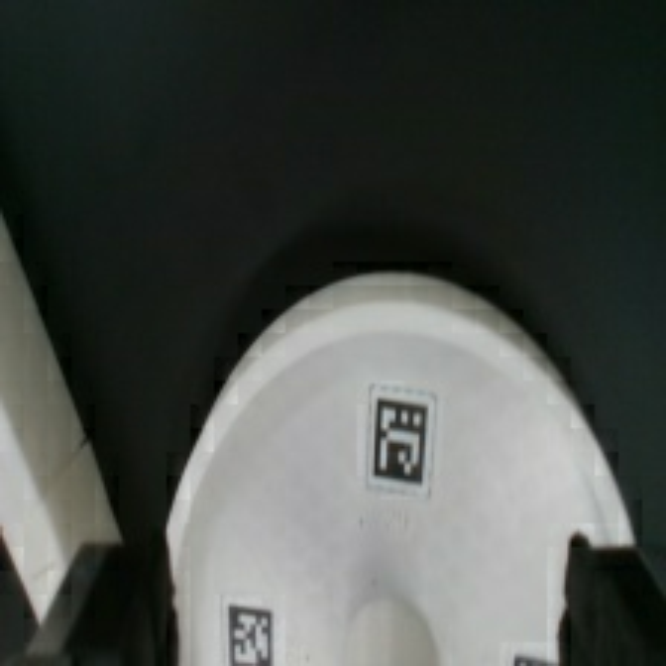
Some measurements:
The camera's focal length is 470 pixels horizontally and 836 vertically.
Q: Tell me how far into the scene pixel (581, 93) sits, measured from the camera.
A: 15.8 centimetres
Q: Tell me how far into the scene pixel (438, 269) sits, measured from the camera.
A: 17.5 centimetres
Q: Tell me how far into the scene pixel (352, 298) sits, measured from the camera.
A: 16.6 centimetres
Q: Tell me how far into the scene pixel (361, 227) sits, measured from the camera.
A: 17.5 centimetres
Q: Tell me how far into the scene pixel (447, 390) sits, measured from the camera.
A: 17.8 centimetres
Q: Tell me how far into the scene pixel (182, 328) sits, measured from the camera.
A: 19.1 centimetres
